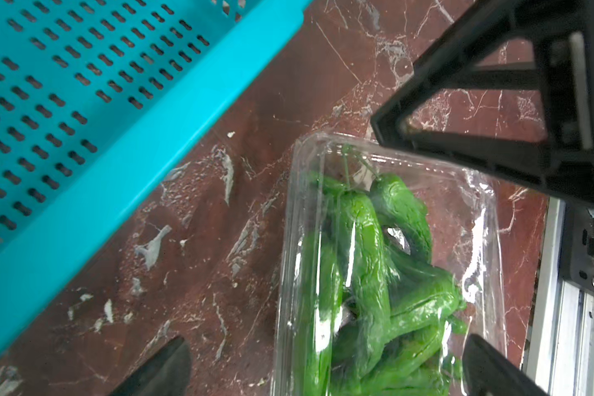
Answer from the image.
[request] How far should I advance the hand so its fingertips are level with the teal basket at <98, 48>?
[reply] 5.4 inches
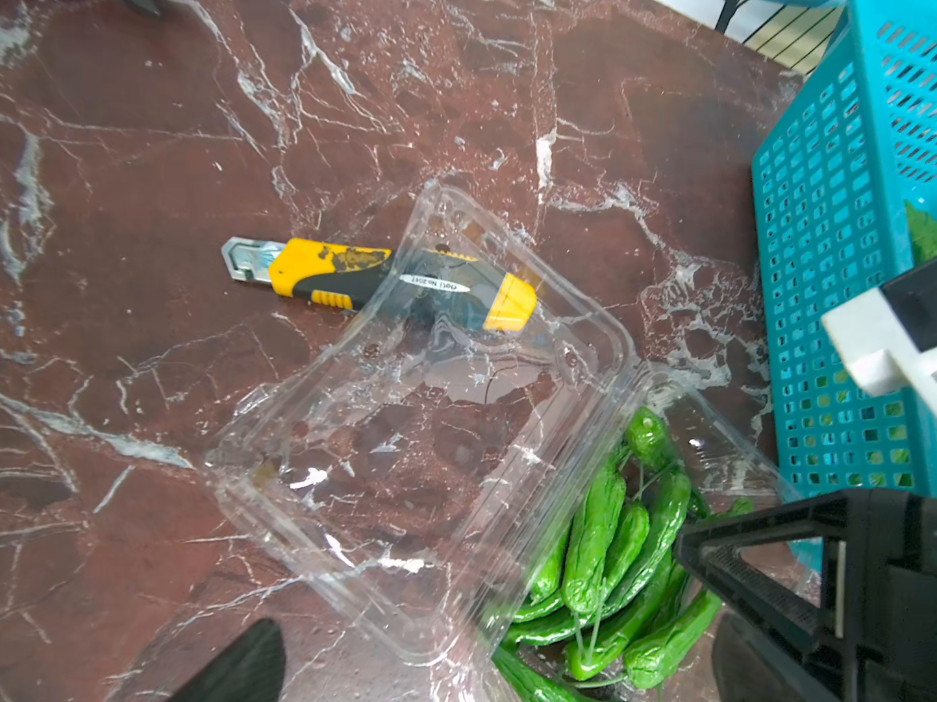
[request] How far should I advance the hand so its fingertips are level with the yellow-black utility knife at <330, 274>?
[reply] 6.0 inches
